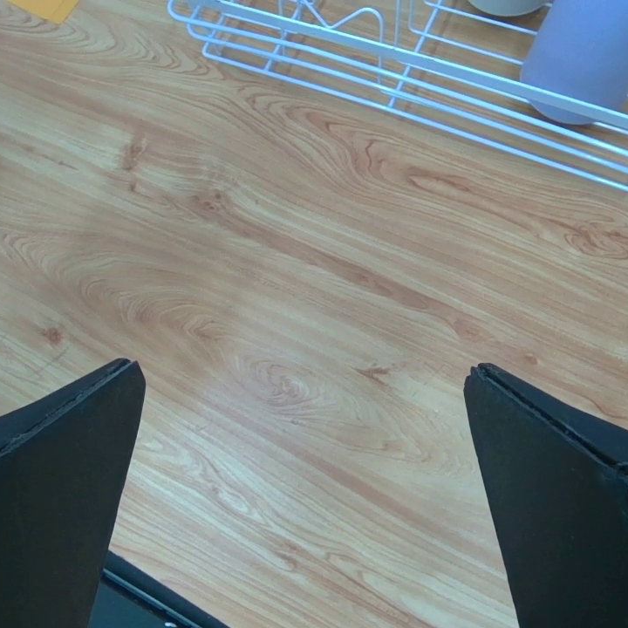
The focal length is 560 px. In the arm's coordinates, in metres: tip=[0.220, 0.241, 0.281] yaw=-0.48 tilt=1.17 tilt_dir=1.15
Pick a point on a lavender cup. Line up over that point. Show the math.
Lavender cup: at (590, 53)
Spot straight below the gripper: (358, 440)
Error right in the picture ~ 0.159 m
Error up in the picture ~ 0.231 m
Picture right, in the arm's axes = (cos(yaw), sin(yaw)) = (cos(-0.48), sin(-0.48)) = (0.887, -0.462)
Picture up, in the arm's axes = (-sin(yaw), cos(yaw)) = (0.462, 0.887)
Move = error right * picture right + error up * picture up = 0.159 * (0.887, -0.462) + 0.231 * (0.462, 0.887) = (0.248, 0.131) m
New position = tip + move = (0.220, 0.241) + (0.248, 0.131) = (0.468, 0.372) m
Length of the move = sqrt(0.248**2 + 0.131**2) = 0.280 m
Already lined up (within 0.02 m)? 0.280 >= 0.02, so no
